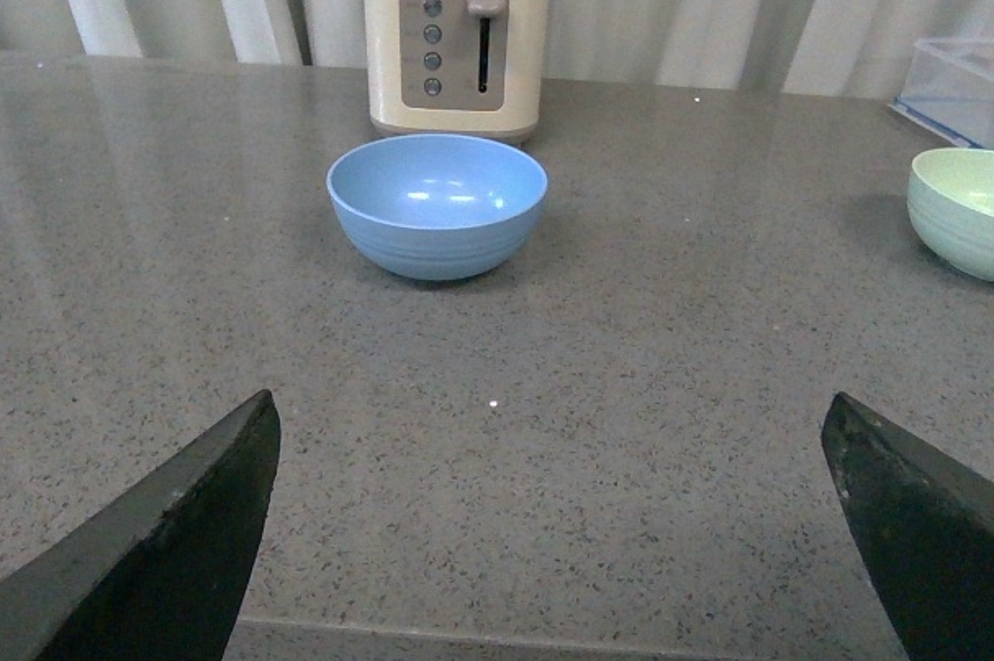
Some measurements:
measured depth of the green bowl seen at (963,211): 40.7 centimeters
side shift to align with the green bowl seen at (963,211): right by 29.3 centimeters
TCP lateral offset to the blue bowl seen at (438,203): left by 4.1 centimeters
